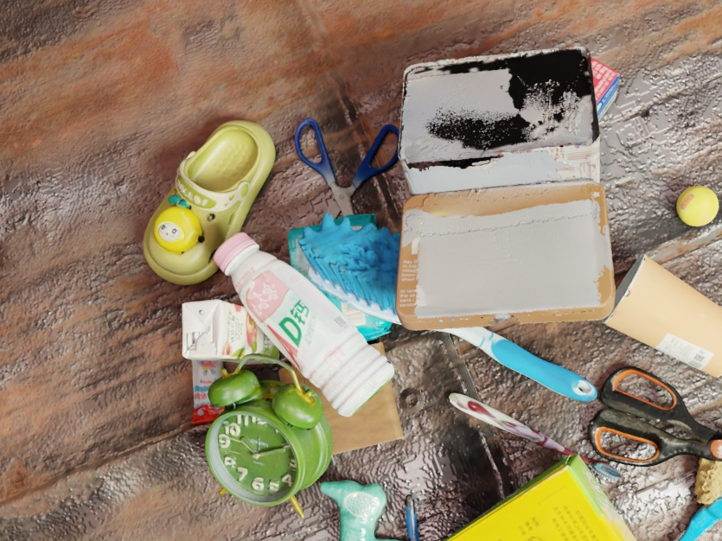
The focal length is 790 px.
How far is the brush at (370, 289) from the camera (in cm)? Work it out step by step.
Edges: (301, 256), (592, 385)
Physical span parallel to the image plane ~ 29.9 cm
Span in pixels = sqrt((592 - 301)**2 + (385 - 256)**2) = 318 px
Depth = focal length * physical span / span in pixels = 790 * 29.9 / 318 = 74.3 cm
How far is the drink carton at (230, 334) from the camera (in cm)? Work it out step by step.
Edges: (182, 353), (278, 353)
Physical span parallel to the image plane ~ 9.4 cm
Span in pixels = 278 - 182 = 96 px
Depth = focal length * physical span / span in pixels = 790 * 9.4 / 96 = 77.4 cm
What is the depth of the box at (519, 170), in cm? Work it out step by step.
Edges: (517, 52), (517, 322)
Physical span parallel to the image plane ~ 23.4 cm
Span in pixels = 322 - 52 = 270 px
Depth = focal length * physical span / span in pixels = 790 * 23.4 / 270 = 68.5 cm
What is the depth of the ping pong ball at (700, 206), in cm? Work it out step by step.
Edges: (675, 206), (719, 206)
Physical span parallel to the image plane ~ 4.4 cm
Span in pixels = 719 - 675 = 44 px
Depth = focal length * physical span / span in pixels = 790 * 4.4 / 44 = 79.0 cm
